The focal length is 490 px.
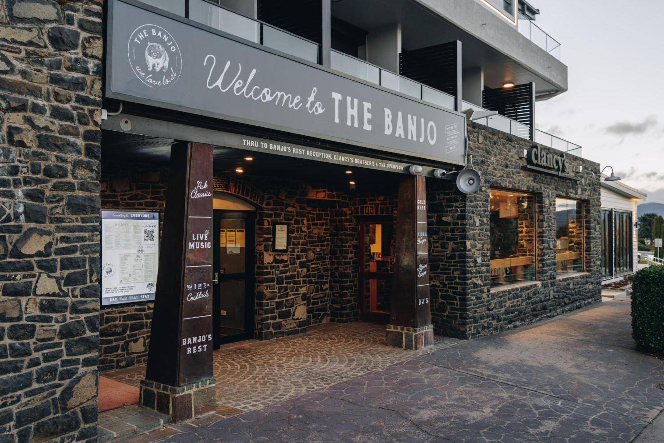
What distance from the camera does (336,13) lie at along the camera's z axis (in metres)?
9.58

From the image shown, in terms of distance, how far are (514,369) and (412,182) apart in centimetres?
357

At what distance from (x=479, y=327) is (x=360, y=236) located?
10.8ft

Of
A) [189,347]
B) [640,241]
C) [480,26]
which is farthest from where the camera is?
[640,241]

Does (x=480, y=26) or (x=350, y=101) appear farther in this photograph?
(x=480, y=26)

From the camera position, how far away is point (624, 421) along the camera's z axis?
18.4 feet

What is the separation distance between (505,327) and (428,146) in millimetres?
4580

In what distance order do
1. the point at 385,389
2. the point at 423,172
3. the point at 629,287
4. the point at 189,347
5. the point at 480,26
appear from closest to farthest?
the point at 189,347
the point at 385,389
the point at 423,172
the point at 480,26
the point at 629,287

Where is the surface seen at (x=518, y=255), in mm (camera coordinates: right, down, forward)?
(4573, 831, 12016)

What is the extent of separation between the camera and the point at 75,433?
172 inches

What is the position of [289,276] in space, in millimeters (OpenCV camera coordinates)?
(-842, 1075, 9672)

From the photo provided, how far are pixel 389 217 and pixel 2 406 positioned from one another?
26.9 feet

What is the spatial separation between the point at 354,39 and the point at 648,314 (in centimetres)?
777

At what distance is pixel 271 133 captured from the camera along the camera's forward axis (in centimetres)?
631

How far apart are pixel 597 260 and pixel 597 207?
1718 millimetres

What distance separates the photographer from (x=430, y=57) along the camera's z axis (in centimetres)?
1057

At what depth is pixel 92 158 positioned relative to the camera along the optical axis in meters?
4.59

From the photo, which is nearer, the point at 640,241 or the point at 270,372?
the point at 270,372

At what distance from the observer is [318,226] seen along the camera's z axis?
10859 millimetres

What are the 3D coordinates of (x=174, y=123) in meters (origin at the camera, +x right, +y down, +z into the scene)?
(-1.70, -1.06, 5.29)

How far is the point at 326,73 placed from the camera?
23.0 feet

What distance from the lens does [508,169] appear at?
11258 mm
